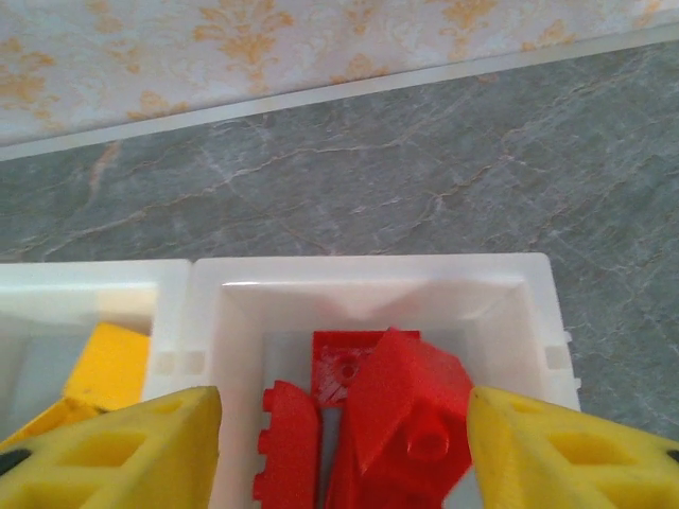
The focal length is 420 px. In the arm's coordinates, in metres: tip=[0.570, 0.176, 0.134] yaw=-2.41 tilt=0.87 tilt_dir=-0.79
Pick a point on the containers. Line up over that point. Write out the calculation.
Containers: at (371, 270)
Spot straight below the gripper: (358, 420)
Error right in the picture ≈ 0.007 m
Error up in the picture ≈ 0.045 m
Picture right, in the arm's axes = (cos(yaw), sin(yaw)) = (cos(-2.41), sin(-2.41)) = (-0.744, -0.668)
Picture up, in the arm's axes = (-sin(yaw), cos(yaw)) = (0.668, -0.744)
Move = error right × picture right + error up × picture up = 0.007 × (-0.744, -0.668) + 0.045 × (0.668, -0.744) = (0.025, -0.038) m
Target = tip + move = (0.570, 0.176) + (0.025, -0.038) = (0.595, 0.138) m
Distance to move = √(0.025² + (-0.038)²) = 0.045 m
Lined up already (within 0.02 m)? 0.045 ≥ 0.02, so no
